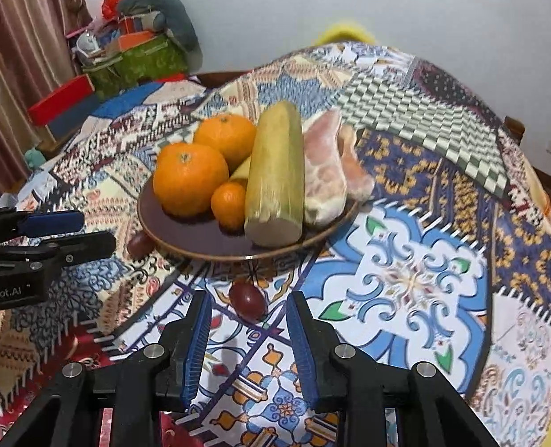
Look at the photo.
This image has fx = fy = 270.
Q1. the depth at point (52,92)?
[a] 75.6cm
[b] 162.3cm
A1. a

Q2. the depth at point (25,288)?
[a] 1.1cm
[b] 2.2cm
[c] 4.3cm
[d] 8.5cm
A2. d

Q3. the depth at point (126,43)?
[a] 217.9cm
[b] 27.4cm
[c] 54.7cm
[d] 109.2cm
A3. d

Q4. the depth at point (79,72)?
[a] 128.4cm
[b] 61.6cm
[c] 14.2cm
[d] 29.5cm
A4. a

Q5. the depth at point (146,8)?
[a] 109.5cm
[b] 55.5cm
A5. a

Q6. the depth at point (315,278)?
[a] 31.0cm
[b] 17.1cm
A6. b

